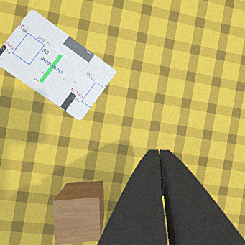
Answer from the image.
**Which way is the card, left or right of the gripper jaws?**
Left.

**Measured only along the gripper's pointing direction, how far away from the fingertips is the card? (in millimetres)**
64 millimetres.

